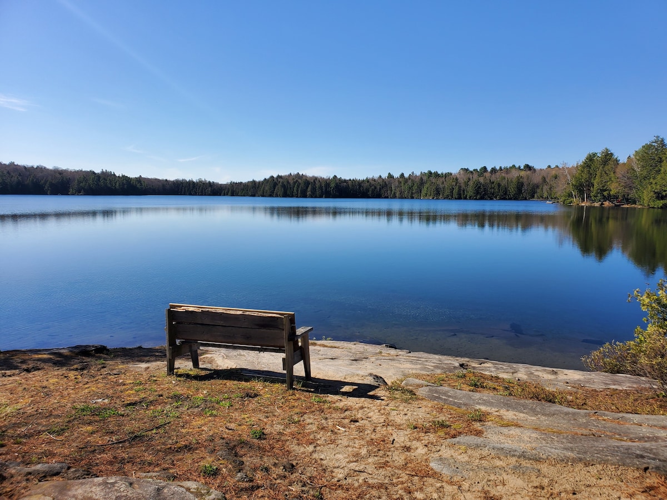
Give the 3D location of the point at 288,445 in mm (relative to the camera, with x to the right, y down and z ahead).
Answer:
(-530, 2291, 4539)

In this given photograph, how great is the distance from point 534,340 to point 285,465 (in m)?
10.8

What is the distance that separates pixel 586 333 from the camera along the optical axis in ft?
43.2

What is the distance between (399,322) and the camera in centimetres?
1400

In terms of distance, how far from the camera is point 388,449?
445 centimetres

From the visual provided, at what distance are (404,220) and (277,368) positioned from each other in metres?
51.3

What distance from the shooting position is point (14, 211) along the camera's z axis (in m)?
61.2

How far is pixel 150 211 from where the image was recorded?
233 ft

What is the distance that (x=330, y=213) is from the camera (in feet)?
236

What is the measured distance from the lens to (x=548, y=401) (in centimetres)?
621

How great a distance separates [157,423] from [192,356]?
2460 millimetres

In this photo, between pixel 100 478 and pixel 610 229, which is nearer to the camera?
pixel 100 478

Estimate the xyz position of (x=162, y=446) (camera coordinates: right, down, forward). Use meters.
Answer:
(-1.93, 2.21, 4.38)

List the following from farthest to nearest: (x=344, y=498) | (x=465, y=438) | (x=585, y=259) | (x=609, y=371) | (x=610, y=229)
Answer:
(x=610, y=229), (x=585, y=259), (x=609, y=371), (x=465, y=438), (x=344, y=498)

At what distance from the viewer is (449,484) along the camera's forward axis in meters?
3.73

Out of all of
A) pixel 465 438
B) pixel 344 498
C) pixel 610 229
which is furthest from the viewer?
pixel 610 229

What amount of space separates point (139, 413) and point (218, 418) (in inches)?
42.8

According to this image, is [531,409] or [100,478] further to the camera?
[531,409]

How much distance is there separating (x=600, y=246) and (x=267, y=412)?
35105 mm

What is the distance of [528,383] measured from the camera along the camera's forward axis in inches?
291

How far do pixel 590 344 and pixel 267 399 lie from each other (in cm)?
1099

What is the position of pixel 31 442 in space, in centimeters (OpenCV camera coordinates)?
(-334, 213, 430)

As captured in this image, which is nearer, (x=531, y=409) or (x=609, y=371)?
(x=531, y=409)
